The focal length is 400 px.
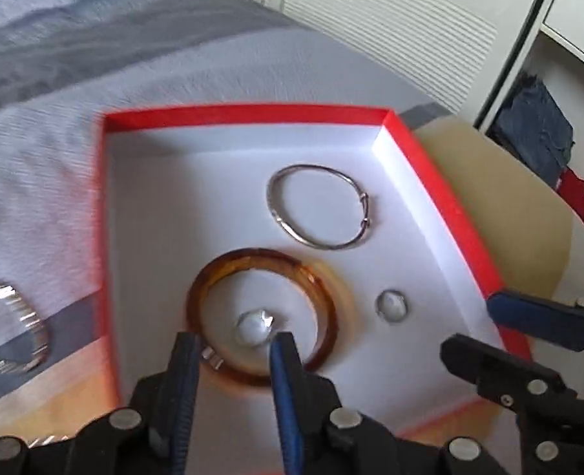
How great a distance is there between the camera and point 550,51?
1051 millimetres

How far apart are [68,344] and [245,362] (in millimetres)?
85

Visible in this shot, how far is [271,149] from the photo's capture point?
0.270 m

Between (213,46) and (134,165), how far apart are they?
19.7 centimetres

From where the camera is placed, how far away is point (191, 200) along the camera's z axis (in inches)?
8.95

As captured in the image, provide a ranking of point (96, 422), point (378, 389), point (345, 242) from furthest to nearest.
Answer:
point (345, 242) > point (378, 389) > point (96, 422)

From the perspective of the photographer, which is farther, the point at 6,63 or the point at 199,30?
the point at 199,30

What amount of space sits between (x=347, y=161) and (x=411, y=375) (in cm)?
15.7

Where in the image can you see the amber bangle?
(261, 314)

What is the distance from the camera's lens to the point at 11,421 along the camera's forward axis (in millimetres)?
129

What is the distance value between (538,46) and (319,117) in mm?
1294

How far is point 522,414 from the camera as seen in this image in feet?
0.336

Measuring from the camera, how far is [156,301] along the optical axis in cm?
18.3

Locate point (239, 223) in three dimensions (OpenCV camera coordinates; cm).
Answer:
(-3.0, -0.8, 22.8)

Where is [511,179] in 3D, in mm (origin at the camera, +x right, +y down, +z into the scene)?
(223, -57, 353)

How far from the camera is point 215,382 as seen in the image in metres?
0.170

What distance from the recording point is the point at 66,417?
0.459 feet

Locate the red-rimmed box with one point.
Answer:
(448,206)

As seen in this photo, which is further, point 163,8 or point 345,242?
point 163,8
